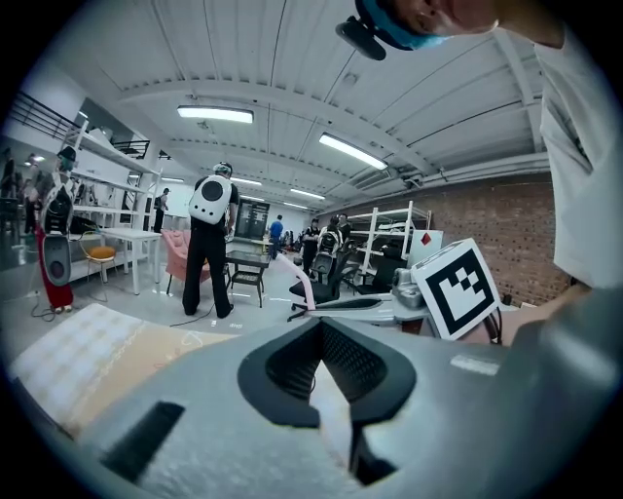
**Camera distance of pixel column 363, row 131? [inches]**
Roughly 68.8 inches from the viewpoint.

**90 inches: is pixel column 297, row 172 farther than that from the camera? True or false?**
True

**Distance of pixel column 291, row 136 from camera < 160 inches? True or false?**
True

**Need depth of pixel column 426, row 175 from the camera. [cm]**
236.0 centimetres, roughly.

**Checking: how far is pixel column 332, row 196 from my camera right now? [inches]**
Close to 195.0 inches.

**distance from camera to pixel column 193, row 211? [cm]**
Maybe 111.2 centimetres.

